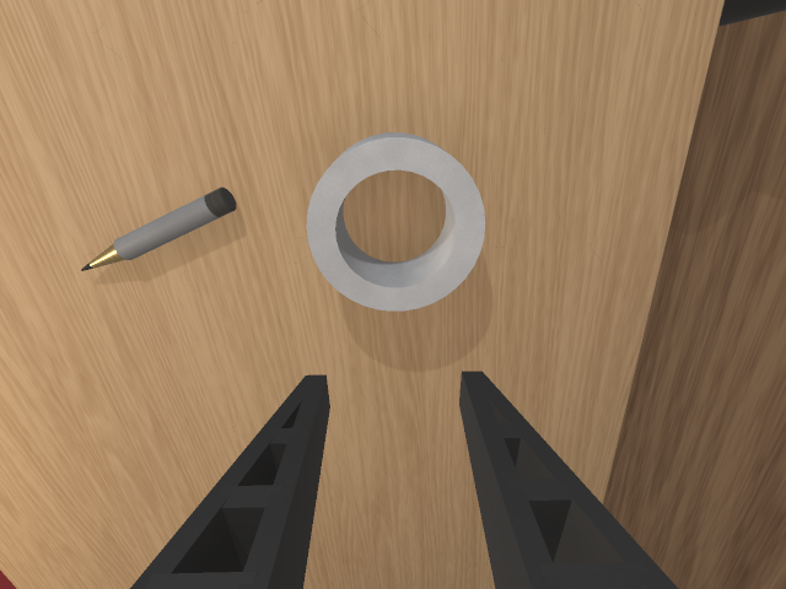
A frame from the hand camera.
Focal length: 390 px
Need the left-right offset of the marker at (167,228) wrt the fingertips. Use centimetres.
15.5 centimeters left
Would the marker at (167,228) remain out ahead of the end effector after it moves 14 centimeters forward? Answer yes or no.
yes
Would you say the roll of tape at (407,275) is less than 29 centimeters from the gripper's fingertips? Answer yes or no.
yes
